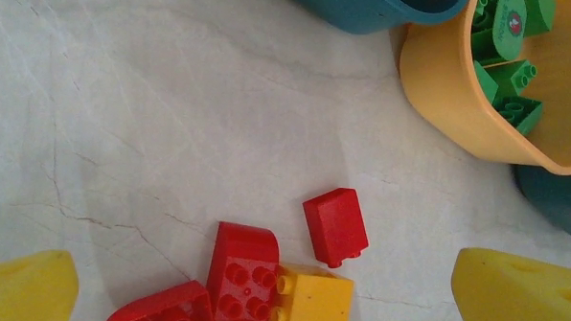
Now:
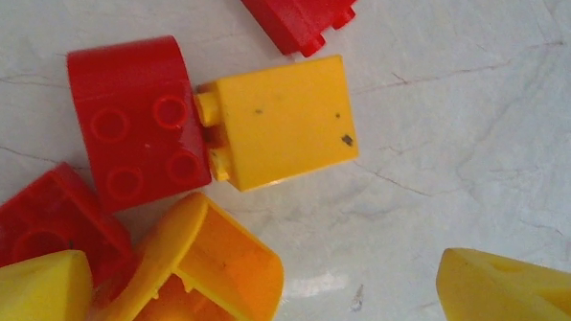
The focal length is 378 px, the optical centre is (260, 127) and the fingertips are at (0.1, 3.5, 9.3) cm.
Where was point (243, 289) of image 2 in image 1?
out of view
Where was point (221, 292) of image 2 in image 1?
out of view
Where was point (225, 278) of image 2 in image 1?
out of view
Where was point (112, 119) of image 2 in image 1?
[235, 269]
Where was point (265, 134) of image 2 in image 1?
[308, 310]
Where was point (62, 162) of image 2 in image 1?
[194, 280]
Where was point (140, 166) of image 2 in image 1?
[240, 302]
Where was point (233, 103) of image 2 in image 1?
[300, 288]
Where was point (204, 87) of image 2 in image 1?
[286, 271]
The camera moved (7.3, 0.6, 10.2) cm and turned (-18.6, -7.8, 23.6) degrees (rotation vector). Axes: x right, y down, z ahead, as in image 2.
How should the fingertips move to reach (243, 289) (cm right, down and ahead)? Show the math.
In image 1: out of view, so can't triangulate
Depth: about 10.1 cm
Right of the camera = (x - centre x) * depth / focal length = (243 - 260) * 10.1 / 378 = -0.5 cm
Down from the camera = (y - centre y) * depth / focal length = (289 - 127) * 10.1 / 378 = 4.3 cm
Offset = (right, down, depth) - fingertips = (-0.5, 4.3, 10.1) - (0.1, 3.5, 9.3) = (-0.6, 0.8, 0.8) cm
Would closing now pinch that exact spot? maybe
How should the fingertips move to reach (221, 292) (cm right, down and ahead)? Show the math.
In image 1: out of view, so can't triangulate
Depth: about 9.2 cm
Right of the camera = (x - centre x) * depth / focal length = (221 - 260) * 9.2 / 378 = -0.9 cm
Down from the camera = (y - centre y) * depth / focal length = (292 - 127) * 9.2 / 378 = 4.0 cm
Offset = (right, down, depth) - fingertips = (-0.9, 4.0, 9.2) - (0.1, 3.5, 9.3) = (-1.0, 0.5, -0.1) cm
Would closing now pinch that exact spot? yes
